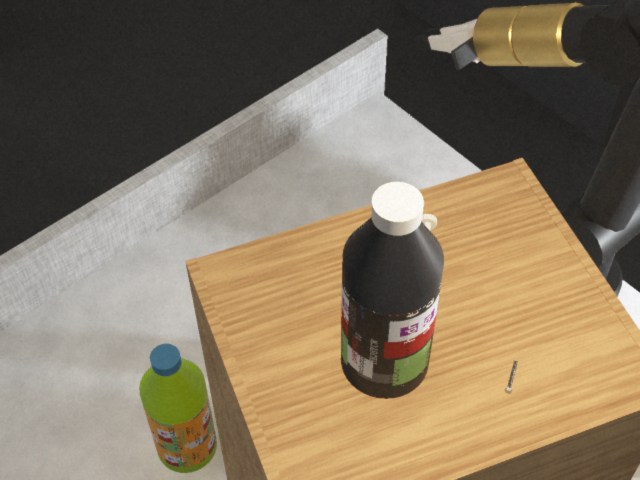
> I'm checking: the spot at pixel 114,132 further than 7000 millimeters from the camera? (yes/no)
no
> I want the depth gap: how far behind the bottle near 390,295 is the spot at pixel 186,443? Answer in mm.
468
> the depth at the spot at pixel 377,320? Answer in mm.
636
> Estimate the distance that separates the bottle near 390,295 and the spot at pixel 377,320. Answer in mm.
29
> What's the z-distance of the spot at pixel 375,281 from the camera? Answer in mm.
612
